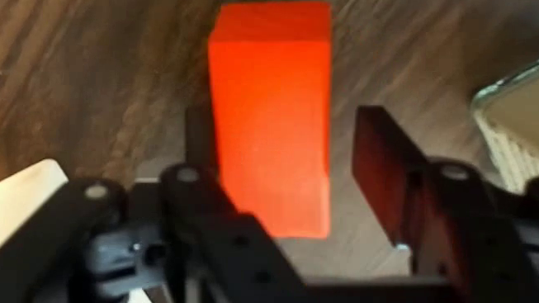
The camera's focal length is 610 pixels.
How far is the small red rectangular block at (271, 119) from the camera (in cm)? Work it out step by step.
Actual span ≈ 2.9 cm
Edge pixels: (212, 119), (329, 120)
Span in pixels = √((329 - 212)² + (120 - 119)²) = 117 px
Distance from the camera = focal length · actual span / span in pixels = 610 · 2.9 / 117 = 15.1 cm
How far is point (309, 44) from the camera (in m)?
0.145
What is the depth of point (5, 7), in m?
0.172
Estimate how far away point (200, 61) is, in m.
0.180
